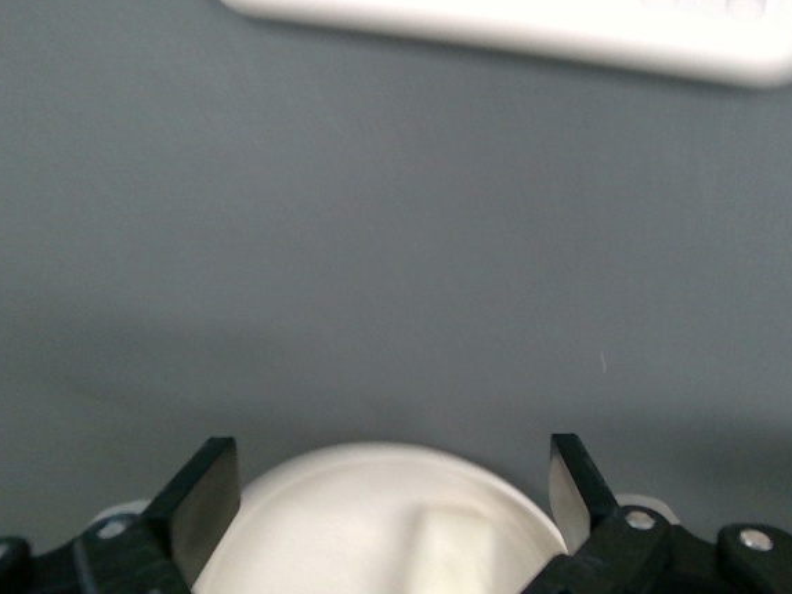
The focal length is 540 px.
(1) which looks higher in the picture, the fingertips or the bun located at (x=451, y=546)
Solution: the fingertips
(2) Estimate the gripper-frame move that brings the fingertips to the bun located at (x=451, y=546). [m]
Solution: right 0.021, then down 0.083, then forward 0.091
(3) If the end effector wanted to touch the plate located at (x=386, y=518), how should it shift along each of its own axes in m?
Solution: left 0.012, then down 0.072, then forward 0.098
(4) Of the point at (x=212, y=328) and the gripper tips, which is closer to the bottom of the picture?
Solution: the gripper tips
